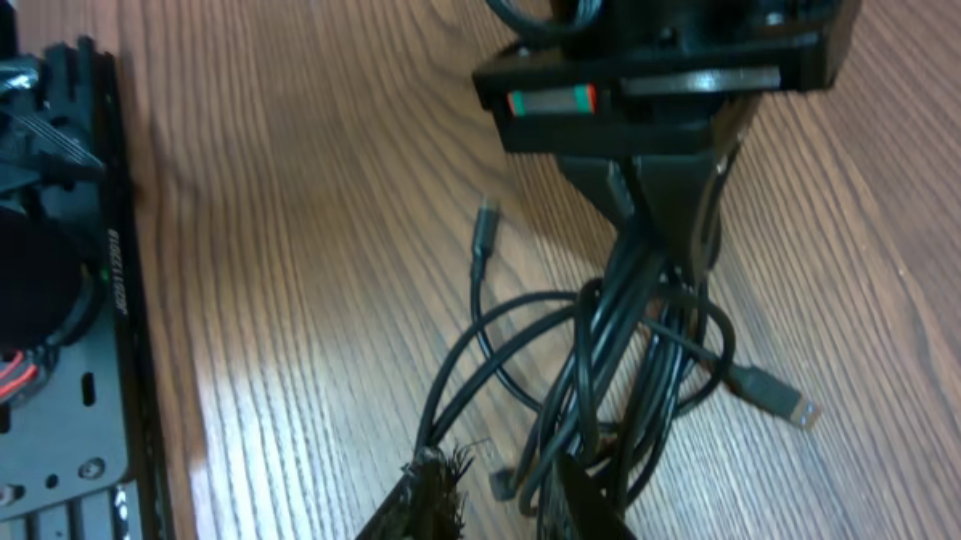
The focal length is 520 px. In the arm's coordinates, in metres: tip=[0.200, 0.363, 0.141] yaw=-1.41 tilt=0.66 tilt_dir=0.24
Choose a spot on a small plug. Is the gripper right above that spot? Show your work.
Small plug: pixel (756, 384)
Where the gripper would land: (531, 436)
Error right in the image ≈ 0.101 m
Error up in the image ≈ 0.024 m
Image right, in the arm's axes = (cos(yaw), sin(yaw)) = (cos(-1.41), sin(-1.41)) = (0.160, -0.987)
Image up, in the arm's axes = (-sin(yaw), cos(yaw)) = (0.987, 0.160)
Move = error right × image right + error up × image up = 0.101 × (0.160, -0.987) + 0.024 × (0.987, 0.160) = (0.040, -0.096) m
New position = tip + move = (0.200, 0.363) + (0.040, -0.096) = (0.240, 0.267) m
Distance to move = √(0.040² + (-0.096)²) = 0.104 m
Lined up (within 0.02 m)? 0.104 ≥ 0.02, so no
